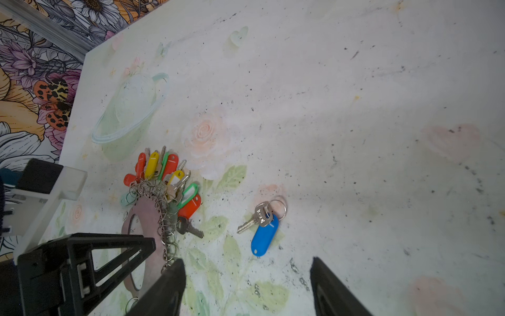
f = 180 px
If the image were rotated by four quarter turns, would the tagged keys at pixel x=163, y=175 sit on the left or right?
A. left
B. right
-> A
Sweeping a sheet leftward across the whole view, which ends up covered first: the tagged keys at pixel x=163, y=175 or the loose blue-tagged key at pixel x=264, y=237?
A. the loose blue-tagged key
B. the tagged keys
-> A
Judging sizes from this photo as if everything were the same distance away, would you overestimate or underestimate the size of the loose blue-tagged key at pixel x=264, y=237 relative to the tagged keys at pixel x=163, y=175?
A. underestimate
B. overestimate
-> B
